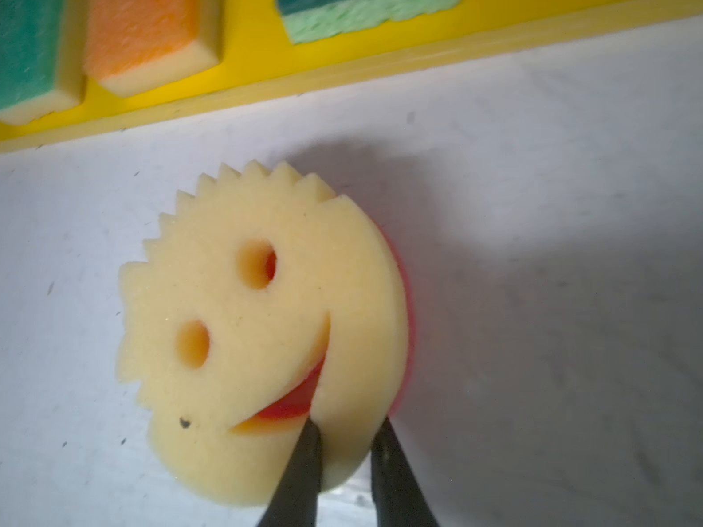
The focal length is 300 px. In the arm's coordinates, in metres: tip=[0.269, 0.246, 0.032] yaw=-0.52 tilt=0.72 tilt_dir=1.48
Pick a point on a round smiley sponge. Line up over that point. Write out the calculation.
Round smiley sponge: at (265, 297)
Spot straight below the gripper: (344, 427)
Offset right in the picture ≈ -0.019 m
Offset up in the picture ≈ 0.037 m
Picture right, in the arm's axes = (cos(yaw), sin(yaw)) = (cos(-0.52), sin(-0.52)) = (0.868, -0.497)
Picture up, in the arm's axes = (-sin(yaw), cos(yaw)) = (0.497, 0.868)
Move = offset right × picture right + offset up × picture up = -0.019 × (0.868, -0.497) + 0.037 × (0.497, 0.868) = (0.002, 0.042) m
Target = tip + move = (0.269, 0.246) + (0.002, 0.042) = (0.271, 0.288) m
Distance to move = √(0.002² + 0.042²) = 0.042 m
Lined up already (within 0.02 m)? 0.042 ≥ 0.02, so no
